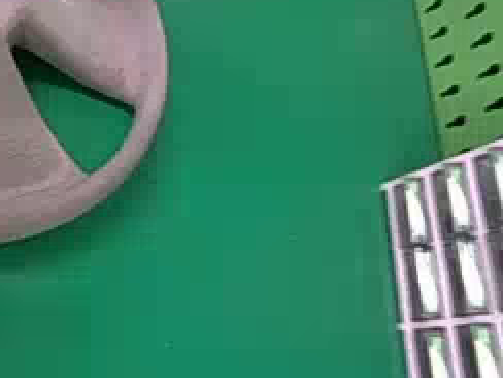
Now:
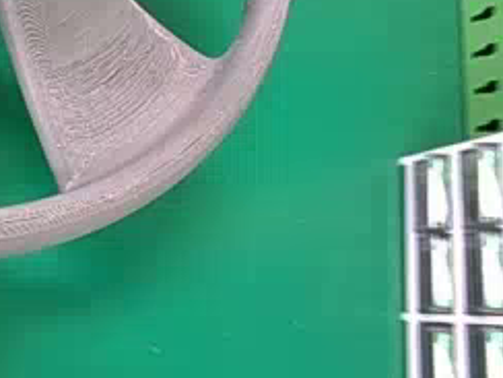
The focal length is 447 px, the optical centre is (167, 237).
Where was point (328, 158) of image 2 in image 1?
[313, 184]
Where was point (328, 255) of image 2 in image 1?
[320, 268]
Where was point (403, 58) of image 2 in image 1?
[375, 100]
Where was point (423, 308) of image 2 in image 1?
[416, 317]
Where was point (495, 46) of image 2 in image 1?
[458, 86]
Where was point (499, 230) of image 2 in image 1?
[472, 237]
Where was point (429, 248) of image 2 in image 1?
[414, 261]
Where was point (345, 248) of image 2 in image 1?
[335, 263]
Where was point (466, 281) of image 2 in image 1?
[450, 287]
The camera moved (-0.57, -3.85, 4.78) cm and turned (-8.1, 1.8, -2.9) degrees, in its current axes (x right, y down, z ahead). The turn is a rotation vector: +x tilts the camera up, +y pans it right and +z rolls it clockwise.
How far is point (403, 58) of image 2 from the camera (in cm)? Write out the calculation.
Match in image 1: (375, 100)
Lens distortion: small
Without the rotation = (375, 100) rotated by (8.1, -1.8, 2.9) degrees = (377, 41)
Disparity in x = 377 − 403 = -26 px
Pixels from centre = 377 − 167 = 210 px
Depth = (focal length × move right − pixels from centre × move ahead) / disparity = (447 × (-0.57) − 210 × 4.78) / (-26) = (-254.79 − 1003.8) / (-26) = -1258.59 / (-26) = 48.4 cm
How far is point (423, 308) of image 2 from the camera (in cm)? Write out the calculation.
Match in image 1: (416, 317)
Lens distortion: small
Without the rotation = (416, 317) rotated by (8.1, -1.8, 2.9) degrees = (391, 264)
Disparity in y = 264 − 308 = -44 px
Pixels from centre = 264 − 237 = 27 px
Depth = (focal length × move down − pixels from centre × move ahead) / disparity = (447 × (-3.85) − 27 × 4.78) / (-44) = (-1720.95 − 129.06) / (-44) = -1850.01 / (-44) = 42.0 cm
